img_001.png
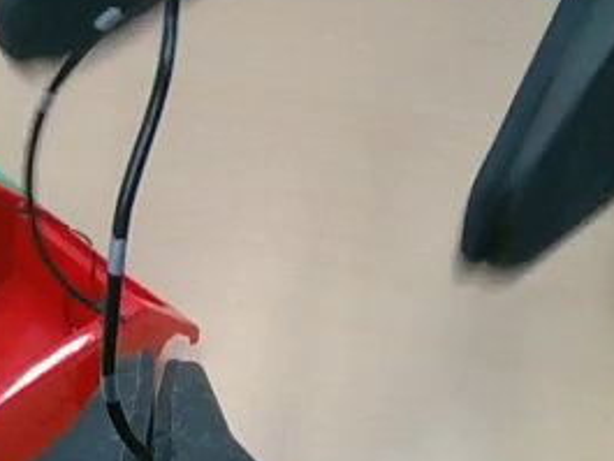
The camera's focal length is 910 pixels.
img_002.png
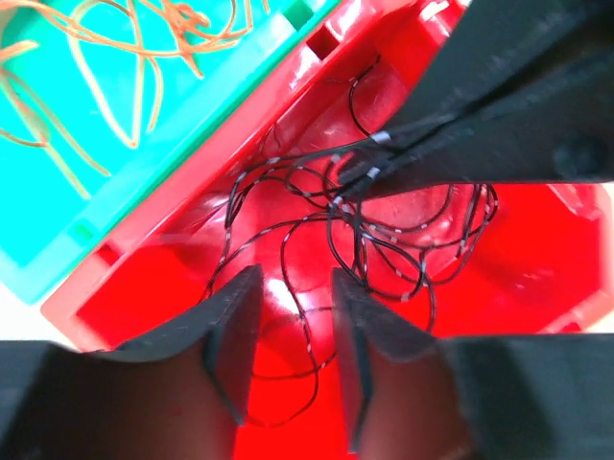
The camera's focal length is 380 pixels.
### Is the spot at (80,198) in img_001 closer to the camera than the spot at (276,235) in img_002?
no

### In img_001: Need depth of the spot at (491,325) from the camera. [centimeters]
49.9

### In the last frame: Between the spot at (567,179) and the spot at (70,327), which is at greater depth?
spot at (70,327)

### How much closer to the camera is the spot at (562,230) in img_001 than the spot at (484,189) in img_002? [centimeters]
8.2

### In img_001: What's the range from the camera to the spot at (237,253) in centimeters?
50.9

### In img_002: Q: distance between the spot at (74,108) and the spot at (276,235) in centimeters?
11.8

